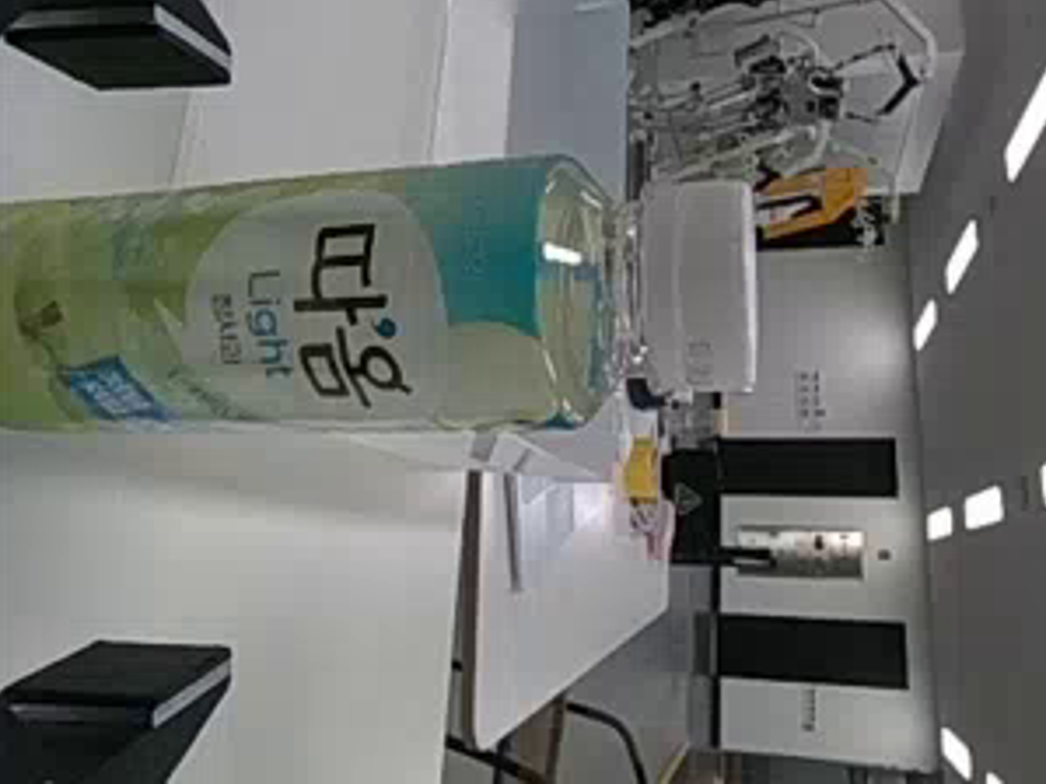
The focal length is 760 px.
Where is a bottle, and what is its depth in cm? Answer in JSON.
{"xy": [404, 302], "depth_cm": 13.2}
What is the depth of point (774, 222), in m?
6.32
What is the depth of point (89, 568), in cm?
20.4
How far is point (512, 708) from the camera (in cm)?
82.0
